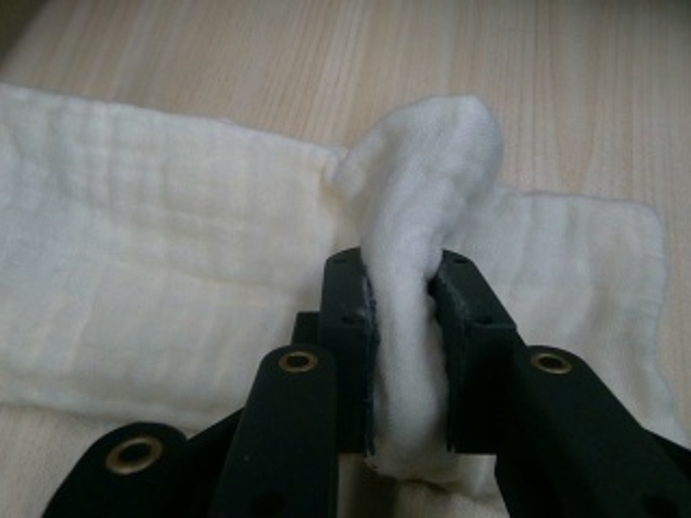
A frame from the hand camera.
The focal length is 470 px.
Input: Check which of the point at (242, 24) and the point at (670, 411) is farther from the camera.
Output: the point at (242, 24)
Input: Which lies at a shorter distance from the camera: the point at (661, 314) or the point at (607, 154)?
Output: the point at (661, 314)
Input: which one is more distant the point at (22, 305) or the point at (435, 124)
Output: the point at (435, 124)
Input: Estimate the camera's range to the point at (16, 106).
Output: 4.5 inches
Input: What distance is there between the point at (661, 314) and the point at (670, 411)?
Output: 1.1 inches
